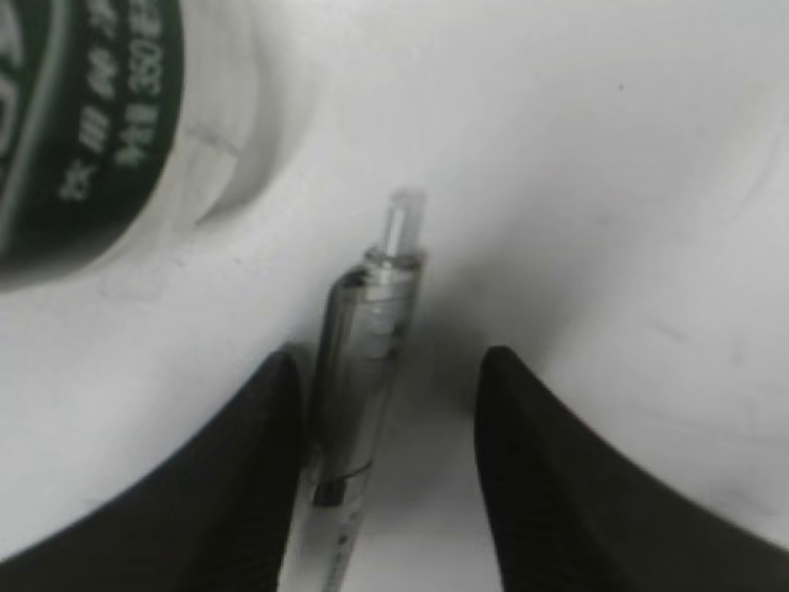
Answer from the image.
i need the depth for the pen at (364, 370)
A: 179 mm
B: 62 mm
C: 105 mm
C
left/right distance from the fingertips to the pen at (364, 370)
5 mm left
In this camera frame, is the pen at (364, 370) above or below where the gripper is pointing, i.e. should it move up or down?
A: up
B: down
A
